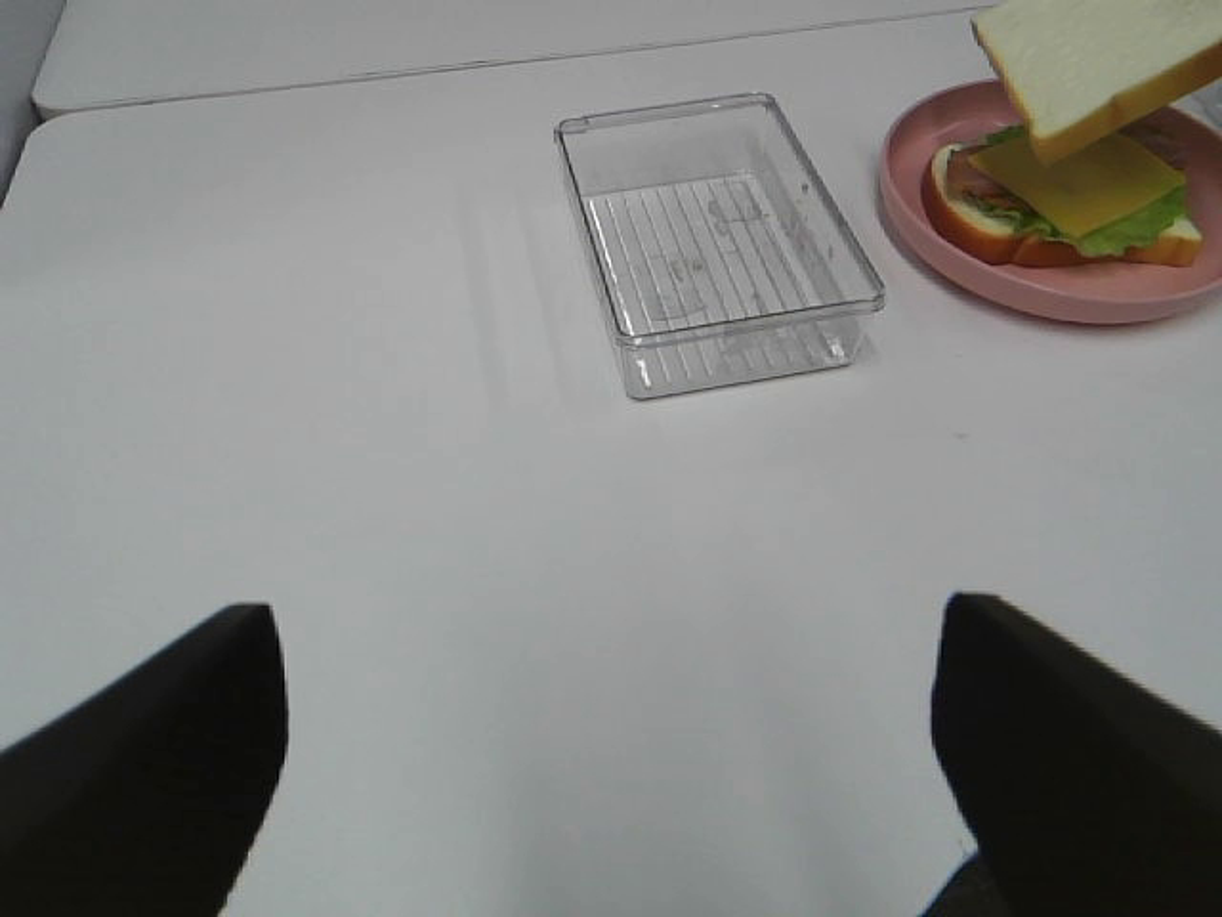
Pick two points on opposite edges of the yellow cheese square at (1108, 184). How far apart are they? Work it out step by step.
Actual size: about 9.8 cm
Edge pixels: (1005, 187), (1181, 183)
Size in the image = sqrt((1181 - 1005)^2 + (187 - 183)^2) = 176 px
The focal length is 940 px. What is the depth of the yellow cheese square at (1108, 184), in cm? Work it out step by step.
Distance from the camera = focal length * actual size / size in the image = 940 * 9.8 / 176 = 52.3 cm
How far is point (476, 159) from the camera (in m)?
0.614
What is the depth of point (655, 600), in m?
0.401
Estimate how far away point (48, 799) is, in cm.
7.5
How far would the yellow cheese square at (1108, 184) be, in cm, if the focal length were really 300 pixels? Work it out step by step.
Distance from the camera = focal length * actual size / size in the image = 300 * 9.8 / 176 = 16.7 cm
